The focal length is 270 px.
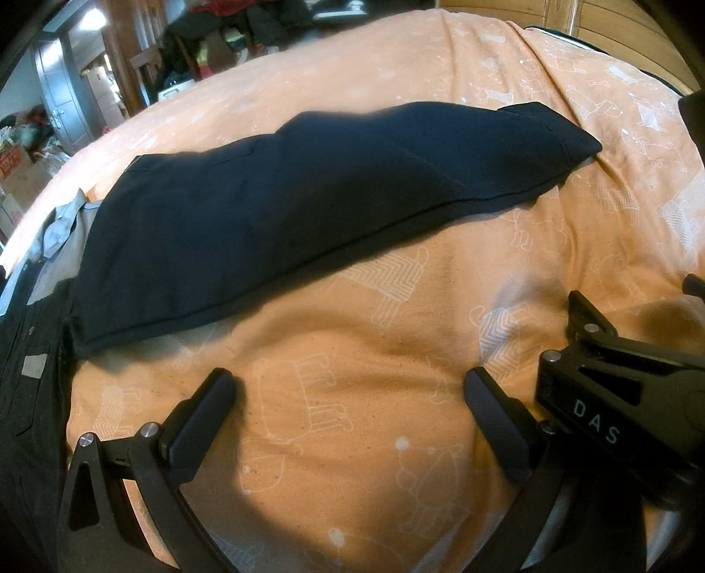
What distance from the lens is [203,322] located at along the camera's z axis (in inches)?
4.70

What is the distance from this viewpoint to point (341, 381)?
108 mm

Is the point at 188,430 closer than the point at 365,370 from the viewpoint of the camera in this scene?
Yes

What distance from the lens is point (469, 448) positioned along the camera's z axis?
91 mm

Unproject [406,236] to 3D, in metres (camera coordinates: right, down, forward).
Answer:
(0.028, -0.029, 0.129)

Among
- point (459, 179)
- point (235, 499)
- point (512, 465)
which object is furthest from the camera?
point (459, 179)

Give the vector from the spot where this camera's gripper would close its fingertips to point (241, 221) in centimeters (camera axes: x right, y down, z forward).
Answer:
(-6.0, -7.5, 0.8)

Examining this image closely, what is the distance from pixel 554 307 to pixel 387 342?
0.09m

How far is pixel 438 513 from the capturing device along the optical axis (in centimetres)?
7.8

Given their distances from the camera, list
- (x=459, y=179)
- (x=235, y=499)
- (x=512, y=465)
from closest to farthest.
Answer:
(x=512, y=465)
(x=235, y=499)
(x=459, y=179)

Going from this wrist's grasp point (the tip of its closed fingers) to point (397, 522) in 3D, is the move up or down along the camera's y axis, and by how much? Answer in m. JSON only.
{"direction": "down", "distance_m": 0.055}

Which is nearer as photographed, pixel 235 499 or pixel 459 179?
pixel 235 499

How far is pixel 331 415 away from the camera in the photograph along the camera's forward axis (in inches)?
4.07

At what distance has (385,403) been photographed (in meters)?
0.10

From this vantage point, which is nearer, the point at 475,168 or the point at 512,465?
the point at 512,465

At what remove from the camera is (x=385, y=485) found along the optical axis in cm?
8.7

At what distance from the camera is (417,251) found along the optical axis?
126 millimetres

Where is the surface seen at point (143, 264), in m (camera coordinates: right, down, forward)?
(-0.130, -0.019, 0.134)

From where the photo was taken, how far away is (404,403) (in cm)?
10.3

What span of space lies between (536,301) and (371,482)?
11.2 centimetres

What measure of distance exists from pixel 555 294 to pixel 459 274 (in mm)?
56

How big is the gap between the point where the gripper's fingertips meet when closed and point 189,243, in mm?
115

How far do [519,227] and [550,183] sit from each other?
5.9cm

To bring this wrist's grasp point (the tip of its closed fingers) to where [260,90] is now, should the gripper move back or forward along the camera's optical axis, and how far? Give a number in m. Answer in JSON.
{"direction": "forward", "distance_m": 0.163}

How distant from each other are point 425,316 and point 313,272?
55 mm

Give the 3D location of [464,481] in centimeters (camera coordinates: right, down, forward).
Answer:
(4.6, 7.5, 8.4)

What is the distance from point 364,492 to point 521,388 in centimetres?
8.0
